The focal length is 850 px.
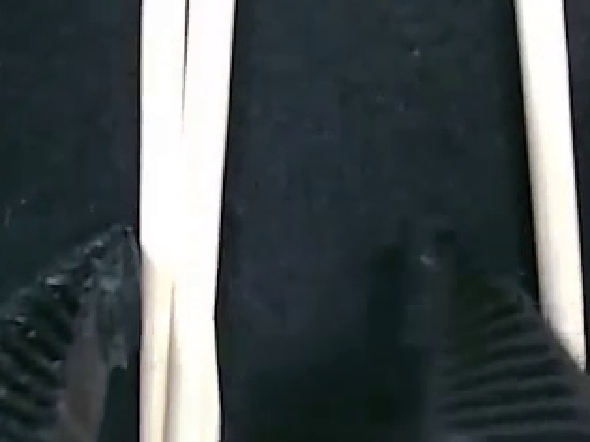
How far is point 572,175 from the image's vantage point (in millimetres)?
126

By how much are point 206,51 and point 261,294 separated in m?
0.037

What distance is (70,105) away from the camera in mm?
113

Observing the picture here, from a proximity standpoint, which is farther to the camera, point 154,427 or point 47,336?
point 154,427

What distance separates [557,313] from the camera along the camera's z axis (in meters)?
0.134

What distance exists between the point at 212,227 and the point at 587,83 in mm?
56

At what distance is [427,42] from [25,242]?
0.206 feet

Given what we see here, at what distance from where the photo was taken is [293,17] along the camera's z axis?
0.373 ft

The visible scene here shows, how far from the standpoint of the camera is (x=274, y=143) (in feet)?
0.390

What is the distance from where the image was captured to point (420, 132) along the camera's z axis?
0.121m

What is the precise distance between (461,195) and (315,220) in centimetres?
2.1

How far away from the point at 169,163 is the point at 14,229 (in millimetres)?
24

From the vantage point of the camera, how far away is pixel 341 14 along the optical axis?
0.114 metres

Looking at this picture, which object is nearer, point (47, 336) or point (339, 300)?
point (47, 336)

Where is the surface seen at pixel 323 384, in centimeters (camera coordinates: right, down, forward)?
(0.4, 2.5, 13.2)

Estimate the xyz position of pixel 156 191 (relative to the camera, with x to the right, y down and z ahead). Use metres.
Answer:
(-0.019, -0.004, 0.118)

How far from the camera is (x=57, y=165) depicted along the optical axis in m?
0.115

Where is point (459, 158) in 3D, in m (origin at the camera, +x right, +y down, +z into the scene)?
(0.023, -0.009, 0.124)

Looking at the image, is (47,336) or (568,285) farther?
(568,285)

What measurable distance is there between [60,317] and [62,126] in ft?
0.086

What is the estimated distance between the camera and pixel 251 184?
120mm
